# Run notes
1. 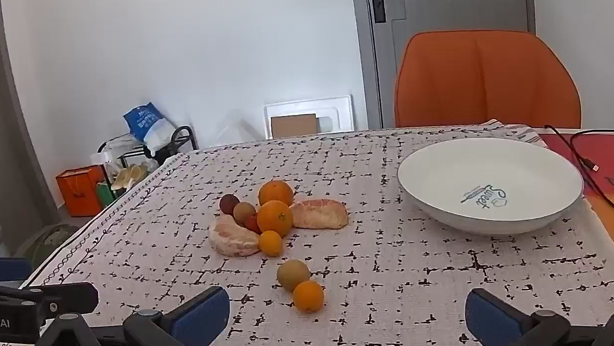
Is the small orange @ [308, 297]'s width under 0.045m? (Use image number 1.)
Yes.
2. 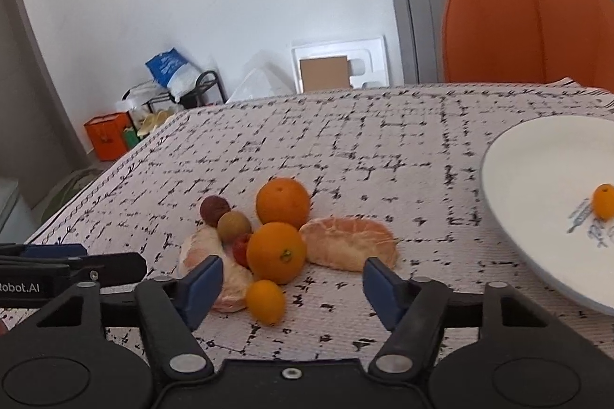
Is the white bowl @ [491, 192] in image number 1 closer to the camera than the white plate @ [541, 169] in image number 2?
No.
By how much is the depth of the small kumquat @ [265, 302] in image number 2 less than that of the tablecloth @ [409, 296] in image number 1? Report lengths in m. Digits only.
0.091
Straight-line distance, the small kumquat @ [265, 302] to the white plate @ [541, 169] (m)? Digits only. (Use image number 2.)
0.224
